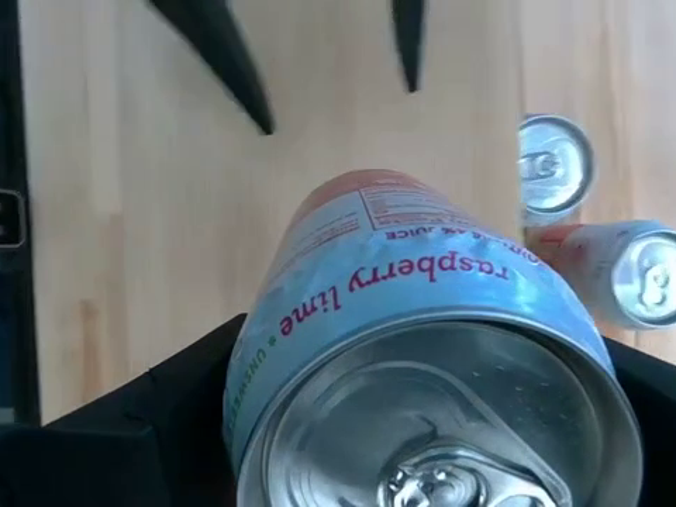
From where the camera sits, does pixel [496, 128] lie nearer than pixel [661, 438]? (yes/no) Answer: no
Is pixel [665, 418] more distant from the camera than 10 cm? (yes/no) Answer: no
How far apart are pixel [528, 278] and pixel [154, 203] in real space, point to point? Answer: I get 20.1 cm.
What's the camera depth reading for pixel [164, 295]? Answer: It's 23.0 cm away.
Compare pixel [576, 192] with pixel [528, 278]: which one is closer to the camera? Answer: Pixel [528, 278].
